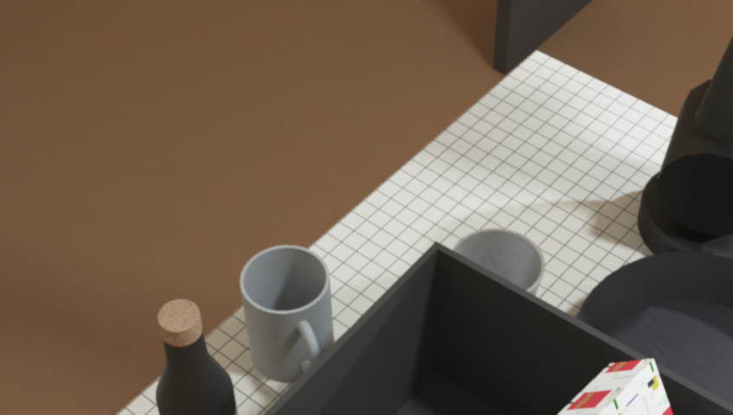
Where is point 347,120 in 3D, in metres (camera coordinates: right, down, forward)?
(-0.039, -0.180, 2.637)

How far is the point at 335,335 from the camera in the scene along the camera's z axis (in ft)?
3.893

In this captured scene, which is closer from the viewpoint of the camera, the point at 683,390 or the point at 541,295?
the point at 683,390

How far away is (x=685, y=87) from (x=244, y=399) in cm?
178.5

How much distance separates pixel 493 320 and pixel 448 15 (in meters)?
1.906

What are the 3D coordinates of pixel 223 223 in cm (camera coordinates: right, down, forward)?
(-27.5, 3.1, 244.2)

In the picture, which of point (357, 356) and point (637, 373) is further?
point (357, 356)

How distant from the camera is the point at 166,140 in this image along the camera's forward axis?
102.64 inches

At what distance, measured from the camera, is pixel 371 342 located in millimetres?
1007

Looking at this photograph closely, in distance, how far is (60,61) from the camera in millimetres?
2789

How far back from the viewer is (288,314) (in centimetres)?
107.8

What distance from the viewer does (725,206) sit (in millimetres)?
1162

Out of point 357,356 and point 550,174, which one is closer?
point 357,356

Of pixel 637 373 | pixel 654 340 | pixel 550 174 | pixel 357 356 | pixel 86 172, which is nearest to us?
pixel 637 373

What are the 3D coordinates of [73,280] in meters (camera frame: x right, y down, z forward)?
(-0.544, 0.135, 2.351)

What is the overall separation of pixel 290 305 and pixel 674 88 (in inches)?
66.77

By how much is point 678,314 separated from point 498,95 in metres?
0.350

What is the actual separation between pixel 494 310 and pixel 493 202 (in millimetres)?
284

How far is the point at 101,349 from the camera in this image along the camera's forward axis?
7.343 feet

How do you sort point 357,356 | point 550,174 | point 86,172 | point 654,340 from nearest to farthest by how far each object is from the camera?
point 357,356 → point 654,340 → point 550,174 → point 86,172

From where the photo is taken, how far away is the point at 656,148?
1350 millimetres

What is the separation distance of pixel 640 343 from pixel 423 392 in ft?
0.680

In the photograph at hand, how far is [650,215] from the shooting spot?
1235 mm
